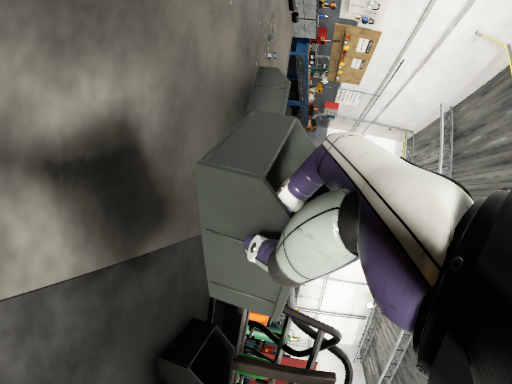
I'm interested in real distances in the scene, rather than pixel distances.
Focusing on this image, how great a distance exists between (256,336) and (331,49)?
4750 mm

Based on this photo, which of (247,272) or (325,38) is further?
(325,38)

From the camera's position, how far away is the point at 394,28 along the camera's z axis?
8.995ft

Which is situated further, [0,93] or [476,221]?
[0,93]

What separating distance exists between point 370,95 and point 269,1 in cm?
587.0

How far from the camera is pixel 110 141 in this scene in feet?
0.531

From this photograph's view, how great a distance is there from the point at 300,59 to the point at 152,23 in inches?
145.99

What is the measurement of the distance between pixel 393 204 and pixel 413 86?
18.987 ft

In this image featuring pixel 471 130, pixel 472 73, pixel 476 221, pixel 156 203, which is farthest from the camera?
pixel 471 130

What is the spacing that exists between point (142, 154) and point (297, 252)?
6.75 inches

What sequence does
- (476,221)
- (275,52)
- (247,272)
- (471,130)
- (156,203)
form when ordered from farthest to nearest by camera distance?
(471,130) → (275,52) → (156,203) → (247,272) → (476,221)

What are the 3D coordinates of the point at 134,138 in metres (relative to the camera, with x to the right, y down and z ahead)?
(-0.102, -0.045, 0.189)

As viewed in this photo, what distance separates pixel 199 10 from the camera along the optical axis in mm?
231

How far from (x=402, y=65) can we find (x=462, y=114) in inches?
76.19

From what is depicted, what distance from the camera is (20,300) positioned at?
0.296 ft

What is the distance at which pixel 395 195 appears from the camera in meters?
0.063

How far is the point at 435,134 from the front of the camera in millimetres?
5473

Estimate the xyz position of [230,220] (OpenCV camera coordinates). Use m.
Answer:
(-0.018, 0.020, 0.171)

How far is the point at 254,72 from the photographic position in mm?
502

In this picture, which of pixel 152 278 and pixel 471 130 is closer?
pixel 152 278

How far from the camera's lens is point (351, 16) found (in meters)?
2.776

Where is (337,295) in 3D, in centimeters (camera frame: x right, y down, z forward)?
(317.4, 403.1, 876.5)

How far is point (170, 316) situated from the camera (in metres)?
0.297
